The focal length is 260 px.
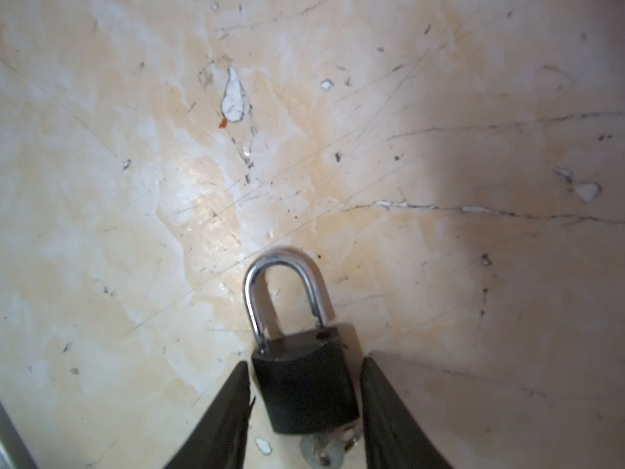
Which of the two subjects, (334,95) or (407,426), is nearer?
(407,426)

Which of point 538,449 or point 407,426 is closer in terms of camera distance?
point 407,426

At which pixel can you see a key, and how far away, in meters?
(327, 446), 0.102 meters

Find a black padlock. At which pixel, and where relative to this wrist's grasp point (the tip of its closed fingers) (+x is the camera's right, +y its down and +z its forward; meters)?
(302,390), offset (0.002, 0.001, -0.004)

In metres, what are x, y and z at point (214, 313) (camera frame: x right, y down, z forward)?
(-0.038, 0.029, 0.101)

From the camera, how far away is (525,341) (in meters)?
0.09

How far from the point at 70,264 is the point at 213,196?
0.221 feet

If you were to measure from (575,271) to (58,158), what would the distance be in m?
0.19

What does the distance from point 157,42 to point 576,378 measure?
181 millimetres

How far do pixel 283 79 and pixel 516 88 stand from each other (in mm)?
73

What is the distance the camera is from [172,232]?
0.10 m

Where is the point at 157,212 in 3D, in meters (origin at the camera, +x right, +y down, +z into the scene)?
(-0.059, -0.008, 0.097)

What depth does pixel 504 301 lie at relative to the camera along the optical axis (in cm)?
9.2

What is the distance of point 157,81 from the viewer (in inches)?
3.58

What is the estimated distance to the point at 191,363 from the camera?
0.10 meters

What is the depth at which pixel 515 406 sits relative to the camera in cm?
9.7

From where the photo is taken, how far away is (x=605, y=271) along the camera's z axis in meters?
0.09

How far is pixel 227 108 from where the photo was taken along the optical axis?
0.297ft
